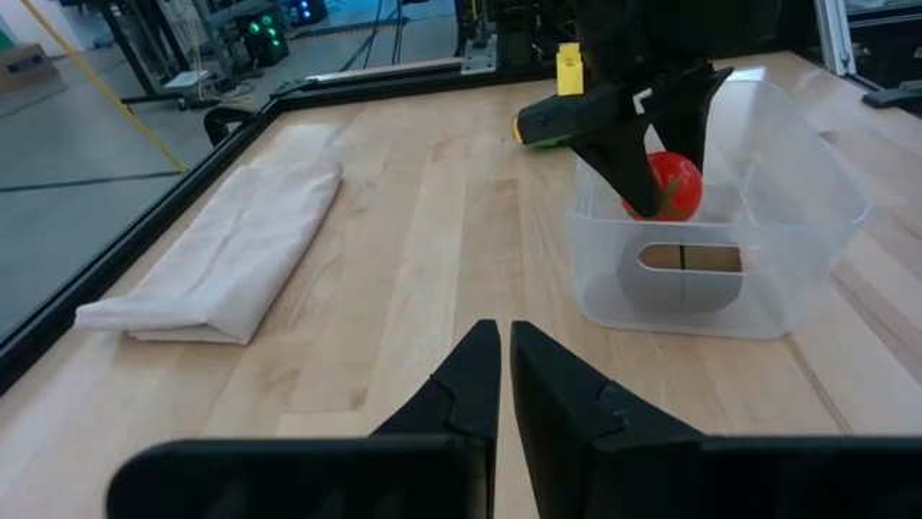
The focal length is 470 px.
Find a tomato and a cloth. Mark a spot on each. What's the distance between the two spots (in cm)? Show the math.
Tomato: at (677, 173), depth ≈ 29.7 cm
Cloth: at (199, 300), depth ≈ 33.0 cm
Offset in the image plane ≈ 33.6 cm
Depth offset = 33.0 − 29.7 = 3.3 cm
Total distance = √(offset in the image plane² + depth offset²) = √(33.6² + 3.3²) = 33.8 cm
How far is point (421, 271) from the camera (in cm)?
34.9
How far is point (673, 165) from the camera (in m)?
0.298
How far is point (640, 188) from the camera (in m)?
0.285
